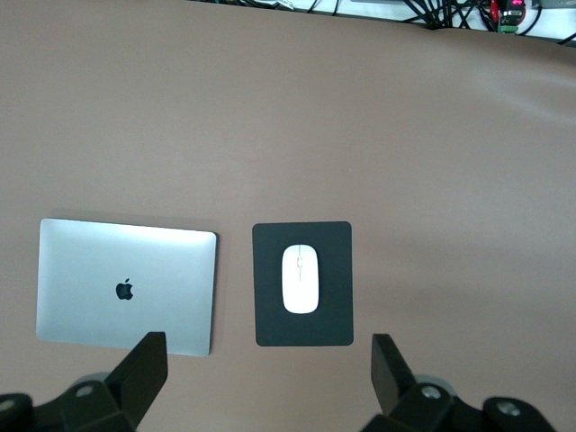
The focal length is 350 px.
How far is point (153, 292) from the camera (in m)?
0.58
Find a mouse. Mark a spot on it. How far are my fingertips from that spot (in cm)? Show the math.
Where the fingertips would meet: pixel (268, 351), depth ≈ 16.4 cm
Mouse: pixel (299, 258), depth ≈ 56.3 cm
Forward = object depth − fingertip depth = 56.3 − 16.4 = 39.9 cm
Right of the fingertips ≈ 2.4 cm
Down from the fingertips ≈ 0.0 cm
Straight-line distance = √(forward² + right² + down²) = √(39.9² + 2.4² + 0.0²) = 40.0 cm
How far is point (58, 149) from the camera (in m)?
0.59
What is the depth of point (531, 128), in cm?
56.1
